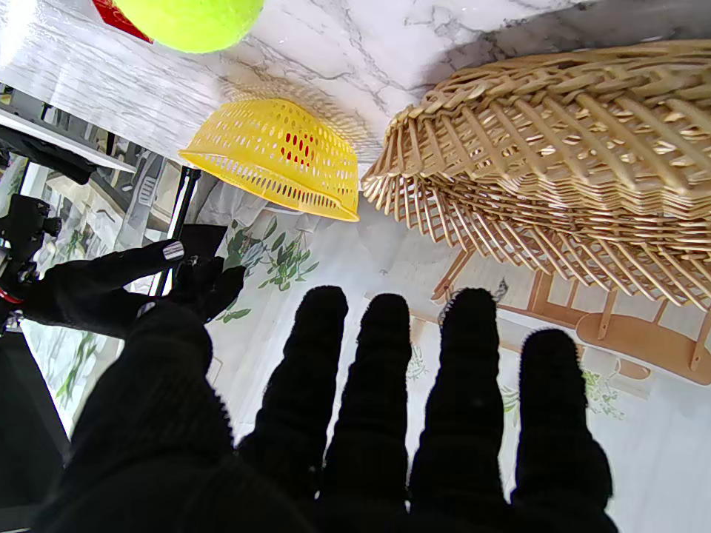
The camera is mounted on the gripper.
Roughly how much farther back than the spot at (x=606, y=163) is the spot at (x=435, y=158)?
approximately 2.3 in
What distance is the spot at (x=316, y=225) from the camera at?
approximately 38.7 in
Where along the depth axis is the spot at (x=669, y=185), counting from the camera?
approximately 5.1 in
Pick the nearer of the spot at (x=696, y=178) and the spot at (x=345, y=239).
the spot at (x=696, y=178)
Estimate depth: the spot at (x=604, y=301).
approximately 24.3 in
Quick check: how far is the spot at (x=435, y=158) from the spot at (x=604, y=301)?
approximately 21.7 in
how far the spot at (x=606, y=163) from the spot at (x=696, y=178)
approximately 1.0 in
